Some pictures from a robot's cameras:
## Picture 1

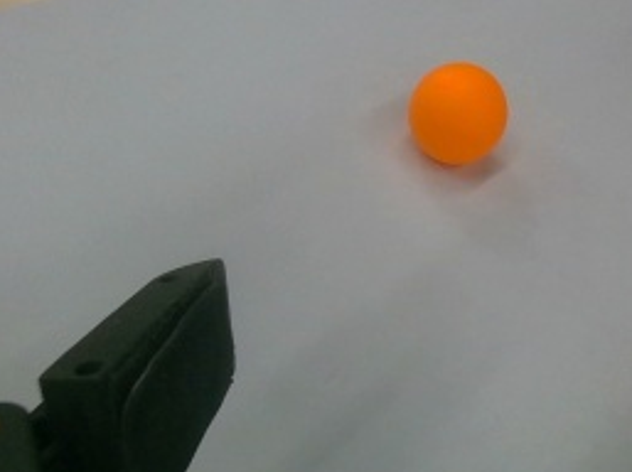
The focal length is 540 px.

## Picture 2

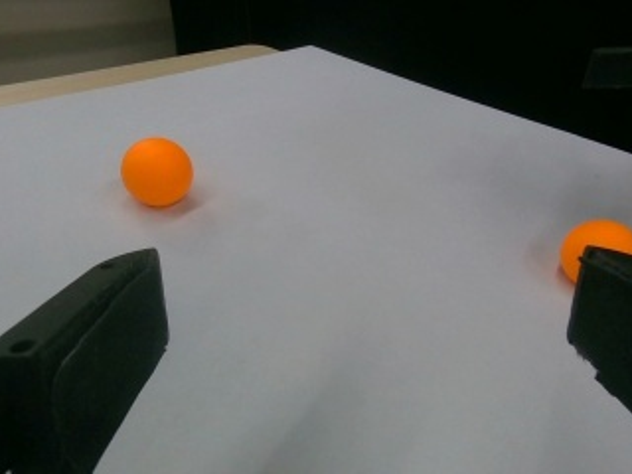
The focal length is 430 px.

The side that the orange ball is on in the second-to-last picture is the right.
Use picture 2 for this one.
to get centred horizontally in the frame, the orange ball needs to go right.
